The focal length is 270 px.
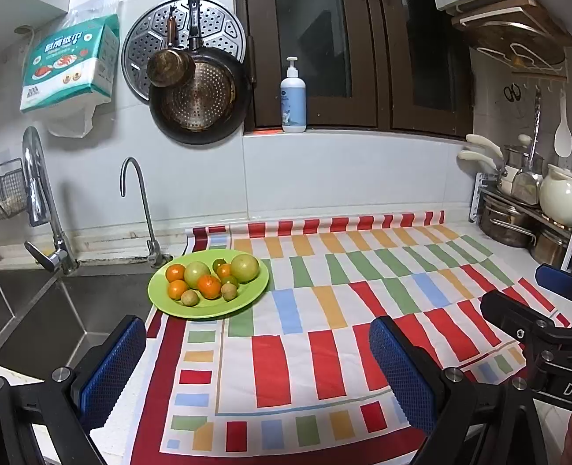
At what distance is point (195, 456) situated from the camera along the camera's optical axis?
19.0cm

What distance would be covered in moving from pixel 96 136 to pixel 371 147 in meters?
0.687

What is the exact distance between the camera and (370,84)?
24.98 inches

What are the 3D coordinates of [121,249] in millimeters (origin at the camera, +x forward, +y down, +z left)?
(614, 43, 429)

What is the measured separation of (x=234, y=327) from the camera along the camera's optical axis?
0.375 m

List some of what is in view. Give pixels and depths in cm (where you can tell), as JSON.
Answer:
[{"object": "double steel sink", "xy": [18, 320]}, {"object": "soap bottle", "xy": [292, 99], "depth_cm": 57.3}, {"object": "white jug", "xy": [562, 201]}, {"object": "green plate", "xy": [254, 294], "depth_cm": 42.4}, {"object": "striped cloth", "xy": [305, 338], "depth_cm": 35.7}]

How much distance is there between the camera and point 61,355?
0.450 metres

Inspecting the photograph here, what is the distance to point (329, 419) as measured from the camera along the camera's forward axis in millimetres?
239

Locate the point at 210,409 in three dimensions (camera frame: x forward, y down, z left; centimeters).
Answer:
(24.7, 19.7, 7.9)

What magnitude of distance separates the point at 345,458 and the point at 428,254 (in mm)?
490

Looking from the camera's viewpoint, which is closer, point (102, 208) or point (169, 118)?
point (169, 118)

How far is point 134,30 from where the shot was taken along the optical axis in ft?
1.393

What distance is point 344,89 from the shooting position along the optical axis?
25.30 inches

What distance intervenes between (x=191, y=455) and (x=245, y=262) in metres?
0.317

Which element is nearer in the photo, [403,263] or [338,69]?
[403,263]

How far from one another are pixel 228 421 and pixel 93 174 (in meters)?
0.640

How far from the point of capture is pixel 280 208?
2.194ft

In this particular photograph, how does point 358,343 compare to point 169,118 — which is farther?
point 169,118
